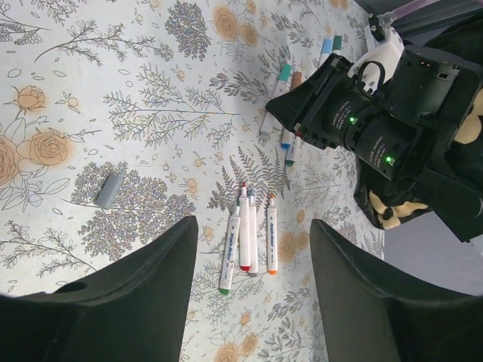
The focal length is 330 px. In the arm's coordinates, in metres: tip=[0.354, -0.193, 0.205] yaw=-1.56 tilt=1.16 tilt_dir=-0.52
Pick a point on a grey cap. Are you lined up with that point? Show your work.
Grey cap: pixel (107, 195)
Where the gripper would land if lowered straight down: (85, 210)
Error right in the image: about 0.016 m
Error up in the image: about 0.014 m
Image right, in the arm's axes = (cos(yaw), sin(yaw)) = (cos(-1.56), sin(-1.56)) = (0.011, -1.000)
Image up, in the arm's axes = (-sin(yaw), cos(yaw)) = (1.000, 0.011)
Move = error right * image right + error up * image up = 0.016 * (0.011, -1.000) + 0.014 * (1.000, 0.011) = (0.014, -0.016) m
New position = tip + move = (0.354, -0.193) + (0.014, -0.016) = (0.368, -0.209) m
Distance to move = sqrt(0.014^2 + (-0.016)^2) = 0.021 m
Lined up (within 0.02 m)? 0.021 >= 0.02, so no
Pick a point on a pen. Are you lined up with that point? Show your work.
Pen: pixel (235, 219)
Where the gripper would land if lowered straight down: (85, 210)
Error right in the image: about 0.169 m
Error up in the image: about -0.016 m
Image right, in the arm's axes = (cos(yaw), sin(yaw)) = (cos(-1.56), sin(-1.56)) = (0.011, -1.000)
Image up, in the arm's axes = (-sin(yaw), cos(yaw)) = (1.000, 0.011)
Move = error right * image right + error up * image up = 0.169 * (0.011, -1.000) + (-0.016) * (1.000, 0.011) = (-0.014, -0.169) m
New position = tip + move = (0.354, -0.193) + (-0.014, -0.169) = (0.340, -0.362) m
Distance to move = sqrt((-0.014)^2 + (-0.169)^2) = 0.170 m
Lined up (within 0.02 m)? 0.170 >= 0.02, so no
